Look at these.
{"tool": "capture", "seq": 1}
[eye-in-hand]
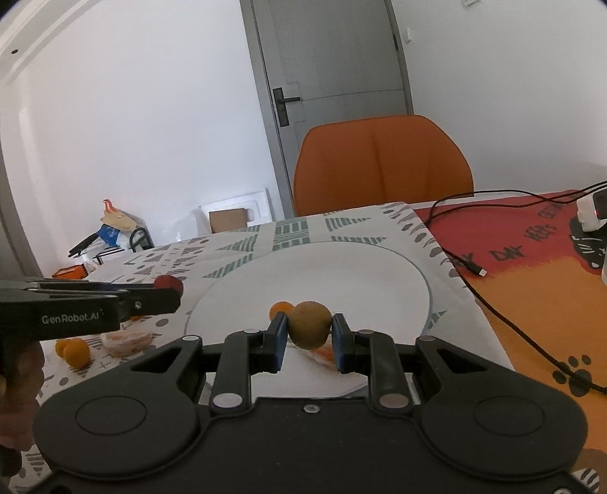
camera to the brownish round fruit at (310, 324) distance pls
12.9cm.
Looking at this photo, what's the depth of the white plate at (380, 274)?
26.7cm.
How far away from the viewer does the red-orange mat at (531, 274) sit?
25.3cm.
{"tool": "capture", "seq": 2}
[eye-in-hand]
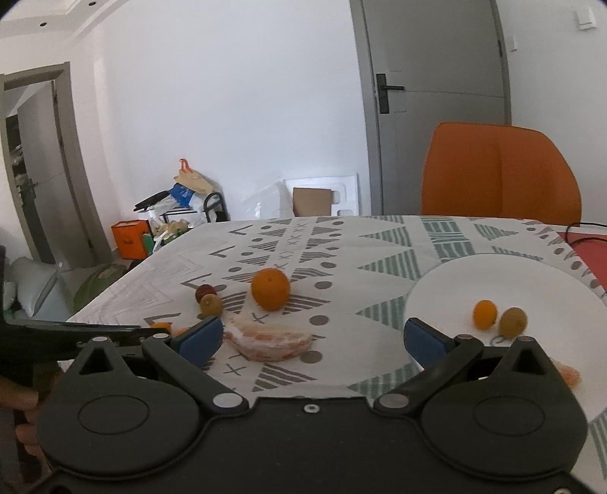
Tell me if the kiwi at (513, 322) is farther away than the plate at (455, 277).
No.
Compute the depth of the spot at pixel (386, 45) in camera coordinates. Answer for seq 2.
123.0cm.
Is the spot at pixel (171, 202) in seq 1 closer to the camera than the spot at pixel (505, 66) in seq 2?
No.
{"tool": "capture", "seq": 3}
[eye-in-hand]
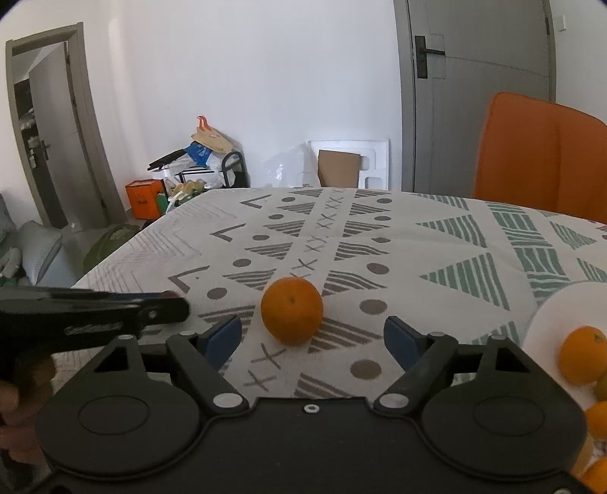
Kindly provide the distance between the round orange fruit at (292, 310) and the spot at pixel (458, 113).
149.2cm.
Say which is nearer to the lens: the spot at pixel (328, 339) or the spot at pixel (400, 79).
The spot at pixel (328, 339).
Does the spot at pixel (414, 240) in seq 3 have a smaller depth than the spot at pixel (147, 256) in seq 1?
Yes.
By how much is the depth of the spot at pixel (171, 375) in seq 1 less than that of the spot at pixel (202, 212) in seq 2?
167.2cm.
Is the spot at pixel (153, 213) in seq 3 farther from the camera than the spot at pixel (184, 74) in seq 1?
Yes.
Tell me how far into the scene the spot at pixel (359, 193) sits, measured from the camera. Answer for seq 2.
168.5cm.
